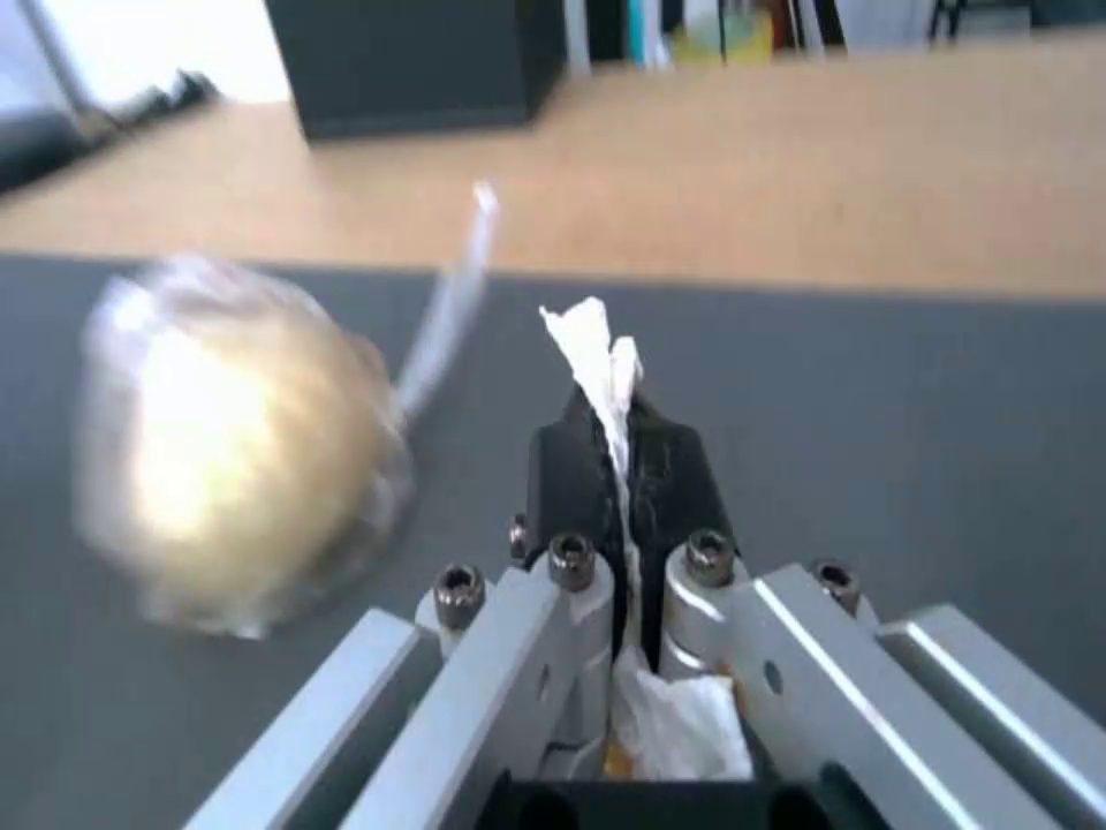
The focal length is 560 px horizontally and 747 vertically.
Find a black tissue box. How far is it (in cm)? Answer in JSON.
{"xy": [375, 65], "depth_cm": 40.2}
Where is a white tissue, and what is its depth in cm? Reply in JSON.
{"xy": [678, 730], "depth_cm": 9.6}
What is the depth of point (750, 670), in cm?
8.6
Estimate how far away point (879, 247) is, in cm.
26.7
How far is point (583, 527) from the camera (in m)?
0.100
